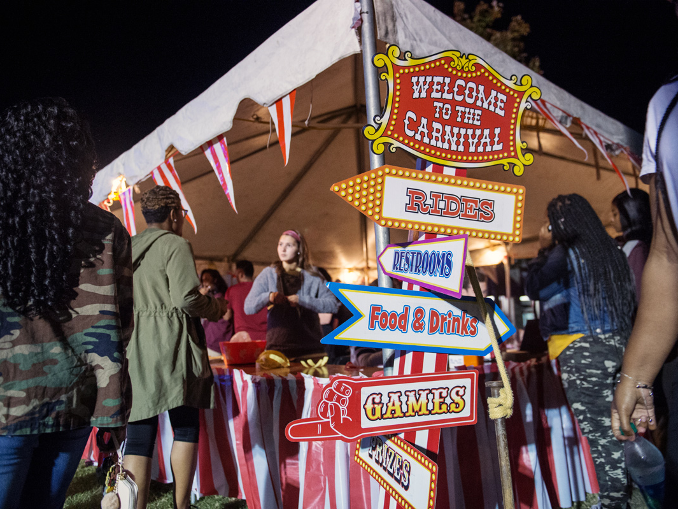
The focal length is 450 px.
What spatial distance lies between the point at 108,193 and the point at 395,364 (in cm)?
279

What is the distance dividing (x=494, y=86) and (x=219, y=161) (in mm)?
1909

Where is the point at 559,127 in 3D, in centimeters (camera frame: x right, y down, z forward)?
(136, -79, 281)

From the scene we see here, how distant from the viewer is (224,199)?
17.1ft

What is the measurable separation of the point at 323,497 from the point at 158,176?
2.27 meters

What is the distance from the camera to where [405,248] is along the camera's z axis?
1.33 m

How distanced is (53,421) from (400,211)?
101cm

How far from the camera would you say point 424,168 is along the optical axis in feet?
4.90

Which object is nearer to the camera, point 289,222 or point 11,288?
point 11,288

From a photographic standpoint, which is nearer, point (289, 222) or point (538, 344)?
point (538, 344)

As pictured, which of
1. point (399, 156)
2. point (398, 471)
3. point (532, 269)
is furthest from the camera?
point (399, 156)

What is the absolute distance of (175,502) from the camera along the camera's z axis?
1937mm

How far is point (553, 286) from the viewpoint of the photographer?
2.37 metres

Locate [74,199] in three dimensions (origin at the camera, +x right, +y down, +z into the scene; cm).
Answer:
(-67, -14, 111)

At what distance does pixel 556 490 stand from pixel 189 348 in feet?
6.69

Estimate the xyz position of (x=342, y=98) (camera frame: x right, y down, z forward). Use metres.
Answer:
(0.03, -1.40, 4.01)

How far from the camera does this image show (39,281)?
3.33 feet

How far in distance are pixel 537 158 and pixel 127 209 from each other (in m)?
3.88

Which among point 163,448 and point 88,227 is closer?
point 88,227

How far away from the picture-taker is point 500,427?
1.19m

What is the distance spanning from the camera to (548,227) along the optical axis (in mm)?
2496

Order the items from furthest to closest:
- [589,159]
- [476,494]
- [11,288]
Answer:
[589,159] > [476,494] > [11,288]

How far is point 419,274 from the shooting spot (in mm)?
1298
